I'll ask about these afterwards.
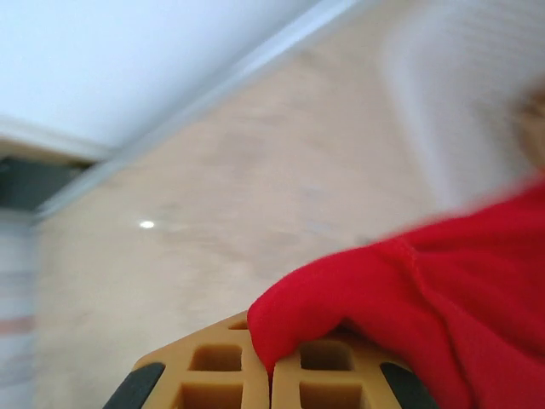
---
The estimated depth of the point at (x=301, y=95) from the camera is 42.9 cm.
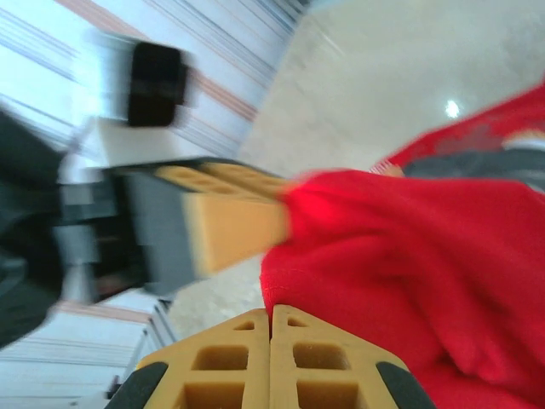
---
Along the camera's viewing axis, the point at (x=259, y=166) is 63.1 cm out.
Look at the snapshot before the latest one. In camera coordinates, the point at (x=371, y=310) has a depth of 7.0 cm.
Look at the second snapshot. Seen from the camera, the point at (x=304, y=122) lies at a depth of 57.3 cm.
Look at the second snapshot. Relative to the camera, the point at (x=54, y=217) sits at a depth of 19.7 cm.
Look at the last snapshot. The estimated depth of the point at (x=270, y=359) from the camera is 6.5 cm.
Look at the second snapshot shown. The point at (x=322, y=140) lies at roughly 52.1 cm from the camera.
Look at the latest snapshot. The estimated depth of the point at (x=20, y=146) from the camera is 18.8 cm.
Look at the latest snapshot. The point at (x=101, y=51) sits 16.1 cm from the camera.
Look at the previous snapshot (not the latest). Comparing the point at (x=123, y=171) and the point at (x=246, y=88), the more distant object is the point at (x=123, y=171).
